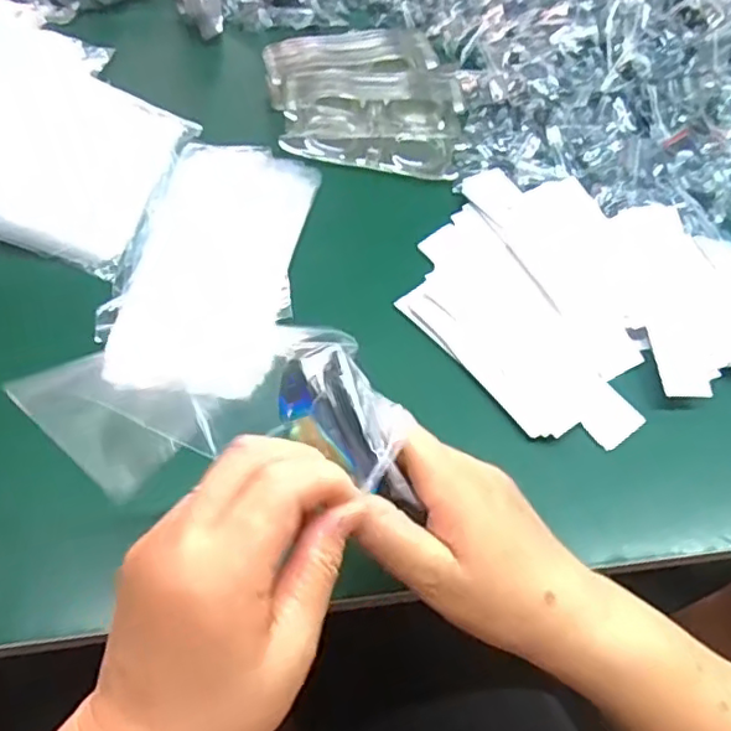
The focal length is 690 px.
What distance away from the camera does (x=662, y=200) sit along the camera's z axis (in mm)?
572

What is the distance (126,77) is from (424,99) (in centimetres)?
30.6

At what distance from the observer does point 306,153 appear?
2.000ft

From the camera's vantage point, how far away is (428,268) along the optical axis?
0.530 meters

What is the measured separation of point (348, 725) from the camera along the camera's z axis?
0.559 m

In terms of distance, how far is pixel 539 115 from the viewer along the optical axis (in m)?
0.630

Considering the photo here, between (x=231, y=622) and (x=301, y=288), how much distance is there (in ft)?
1.000

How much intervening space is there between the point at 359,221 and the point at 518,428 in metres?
0.215

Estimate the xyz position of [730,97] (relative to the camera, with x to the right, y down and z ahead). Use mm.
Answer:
(320, -235, 605)

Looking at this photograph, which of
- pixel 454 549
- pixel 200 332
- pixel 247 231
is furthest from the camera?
pixel 247 231

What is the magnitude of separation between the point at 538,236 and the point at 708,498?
231 mm

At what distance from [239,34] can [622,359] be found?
512 millimetres

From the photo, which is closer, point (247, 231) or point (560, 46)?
point (247, 231)

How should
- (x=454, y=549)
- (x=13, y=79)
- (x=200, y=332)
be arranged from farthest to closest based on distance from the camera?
(x=13, y=79) > (x=200, y=332) > (x=454, y=549)

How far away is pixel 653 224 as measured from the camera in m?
0.552

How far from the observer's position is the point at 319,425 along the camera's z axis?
0.301 meters

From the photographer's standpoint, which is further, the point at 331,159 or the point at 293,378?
the point at 331,159

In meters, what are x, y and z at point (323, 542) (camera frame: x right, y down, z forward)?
(-0.017, 0.071, 0.277)

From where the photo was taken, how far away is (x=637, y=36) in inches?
24.87

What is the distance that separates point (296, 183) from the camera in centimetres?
58.3

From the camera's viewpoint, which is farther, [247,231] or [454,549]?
[247,231]

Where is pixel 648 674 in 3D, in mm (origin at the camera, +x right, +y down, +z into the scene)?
(124, 135, 301)

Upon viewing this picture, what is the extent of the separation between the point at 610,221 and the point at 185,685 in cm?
46.4
